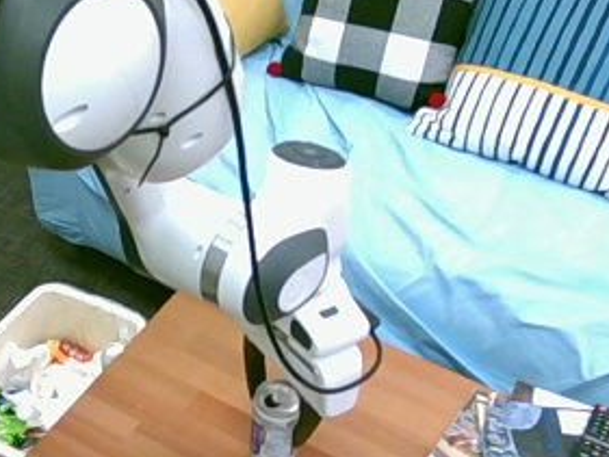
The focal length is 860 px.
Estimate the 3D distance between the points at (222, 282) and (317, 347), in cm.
13.3
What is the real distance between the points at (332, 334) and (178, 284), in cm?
15.7
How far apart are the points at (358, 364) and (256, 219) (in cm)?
19.8
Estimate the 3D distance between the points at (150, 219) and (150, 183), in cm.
17.2
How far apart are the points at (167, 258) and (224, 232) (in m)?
0.060
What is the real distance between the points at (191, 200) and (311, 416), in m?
0.292
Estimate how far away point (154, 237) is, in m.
0.763
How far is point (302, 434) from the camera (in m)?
0.942
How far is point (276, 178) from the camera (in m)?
0.751
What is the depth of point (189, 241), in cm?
74.8
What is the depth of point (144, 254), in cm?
77.9
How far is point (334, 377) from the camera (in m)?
0.830
